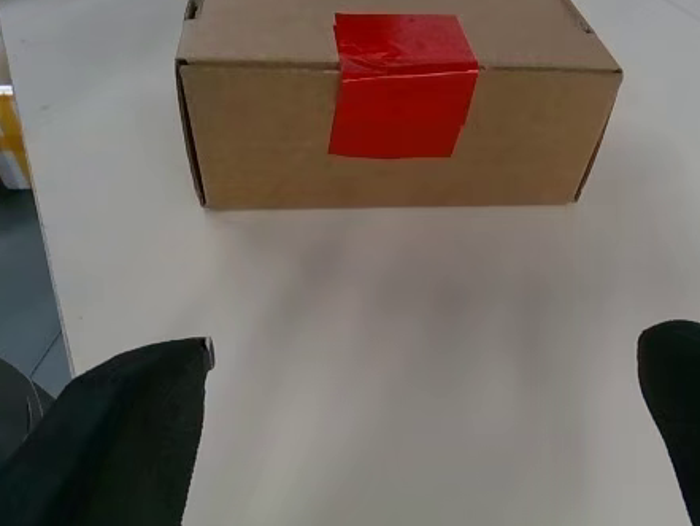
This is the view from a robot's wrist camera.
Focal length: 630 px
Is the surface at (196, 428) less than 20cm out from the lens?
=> yes
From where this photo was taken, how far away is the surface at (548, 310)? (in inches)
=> 8.5in
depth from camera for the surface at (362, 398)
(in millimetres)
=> 190mm
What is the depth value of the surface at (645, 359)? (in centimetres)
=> 9.7cm
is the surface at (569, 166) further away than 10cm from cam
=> yes
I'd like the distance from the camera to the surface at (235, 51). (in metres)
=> 0.204m
